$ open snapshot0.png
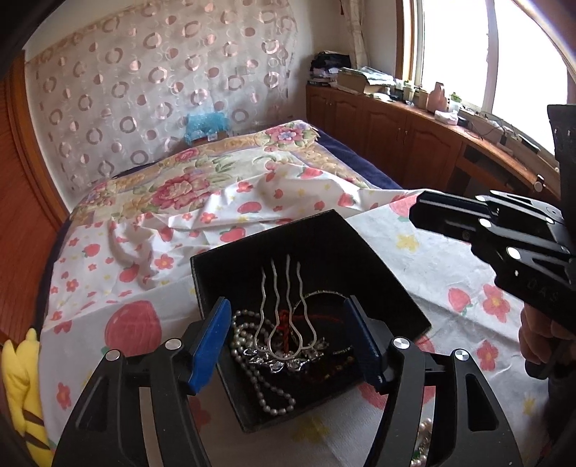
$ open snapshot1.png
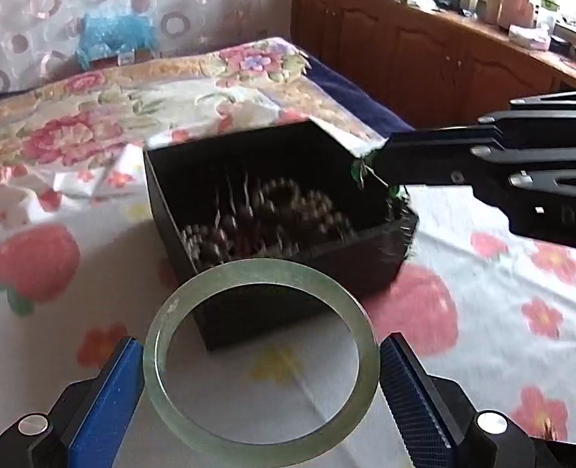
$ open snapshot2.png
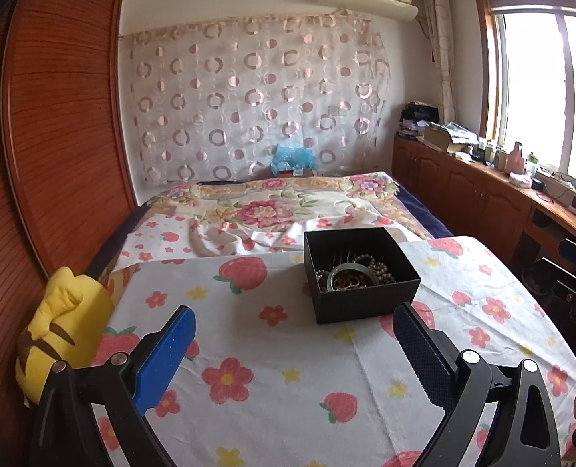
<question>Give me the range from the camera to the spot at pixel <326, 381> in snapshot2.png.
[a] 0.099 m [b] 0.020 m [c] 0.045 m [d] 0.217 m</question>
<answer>[d]</answer>
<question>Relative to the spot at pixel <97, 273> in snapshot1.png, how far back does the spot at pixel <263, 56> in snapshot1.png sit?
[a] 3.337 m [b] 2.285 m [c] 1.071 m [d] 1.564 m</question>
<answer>[c]</answer>
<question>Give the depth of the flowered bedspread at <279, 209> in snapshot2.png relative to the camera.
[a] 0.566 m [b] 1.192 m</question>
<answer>[b]</answer>
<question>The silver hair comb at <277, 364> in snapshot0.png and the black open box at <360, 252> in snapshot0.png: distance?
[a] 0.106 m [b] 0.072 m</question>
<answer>[a]</answer>
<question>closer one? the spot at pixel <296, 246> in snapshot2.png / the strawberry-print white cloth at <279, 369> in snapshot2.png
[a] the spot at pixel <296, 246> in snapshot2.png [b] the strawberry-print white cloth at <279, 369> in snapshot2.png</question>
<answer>[b]</answer>
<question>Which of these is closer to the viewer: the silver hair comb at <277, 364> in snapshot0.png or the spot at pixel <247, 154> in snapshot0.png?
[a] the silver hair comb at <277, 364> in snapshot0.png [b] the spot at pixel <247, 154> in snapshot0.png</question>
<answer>[a]</answer>
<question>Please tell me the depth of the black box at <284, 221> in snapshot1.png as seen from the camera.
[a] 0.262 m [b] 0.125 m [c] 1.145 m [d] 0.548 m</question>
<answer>[a]</answer>
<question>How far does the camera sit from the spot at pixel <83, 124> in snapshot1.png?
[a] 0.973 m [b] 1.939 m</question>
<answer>[a]</answer>
